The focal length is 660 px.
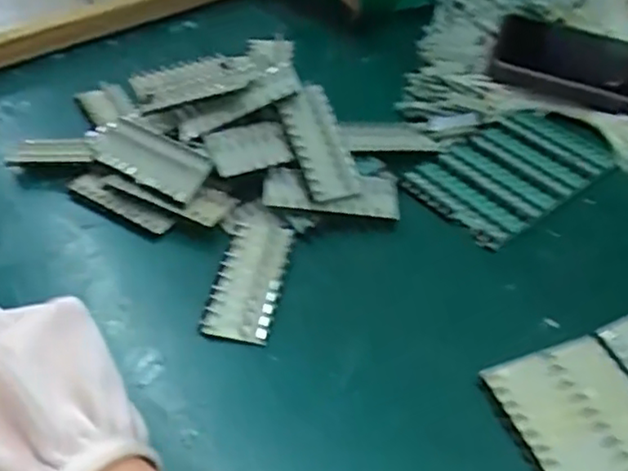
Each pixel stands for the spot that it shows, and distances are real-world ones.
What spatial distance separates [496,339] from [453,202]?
0.354 ft

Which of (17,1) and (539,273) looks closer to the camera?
(539,273)

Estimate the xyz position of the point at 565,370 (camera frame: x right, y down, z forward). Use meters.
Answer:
(0.123, 0.066, 0.321)

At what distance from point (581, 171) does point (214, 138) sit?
24.3 cm

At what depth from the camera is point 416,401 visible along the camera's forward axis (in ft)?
1.028

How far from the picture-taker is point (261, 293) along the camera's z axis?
1.166ft

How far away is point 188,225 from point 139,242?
31mm

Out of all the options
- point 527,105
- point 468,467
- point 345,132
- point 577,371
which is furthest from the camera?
point 527,105

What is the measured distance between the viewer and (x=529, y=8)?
20.79 inches

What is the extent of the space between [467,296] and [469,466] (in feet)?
0.324

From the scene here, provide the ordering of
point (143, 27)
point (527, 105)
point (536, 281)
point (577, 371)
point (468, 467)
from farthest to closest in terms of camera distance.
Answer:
point (143, 27)
point (527, 105)
point (536, 281)
point (577, 371)
point (468, 467)

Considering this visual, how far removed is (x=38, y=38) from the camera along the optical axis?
1.787ft

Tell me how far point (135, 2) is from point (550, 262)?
41.5cm

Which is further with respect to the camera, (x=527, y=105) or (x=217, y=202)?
(x=527, y=105)

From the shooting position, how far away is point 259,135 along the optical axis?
410mm

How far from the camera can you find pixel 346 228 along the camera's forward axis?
39.4 cm

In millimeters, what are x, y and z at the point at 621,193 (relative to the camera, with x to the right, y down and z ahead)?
(201, -28, 430)

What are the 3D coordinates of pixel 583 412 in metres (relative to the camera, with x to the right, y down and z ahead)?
(0.125, 0.082, 0.305)

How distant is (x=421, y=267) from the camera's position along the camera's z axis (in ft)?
1.227

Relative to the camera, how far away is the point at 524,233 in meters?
0.394

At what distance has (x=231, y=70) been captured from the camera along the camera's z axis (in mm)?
434

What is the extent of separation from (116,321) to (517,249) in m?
0.232

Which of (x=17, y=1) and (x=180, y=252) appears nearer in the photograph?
(x=180, y=252)
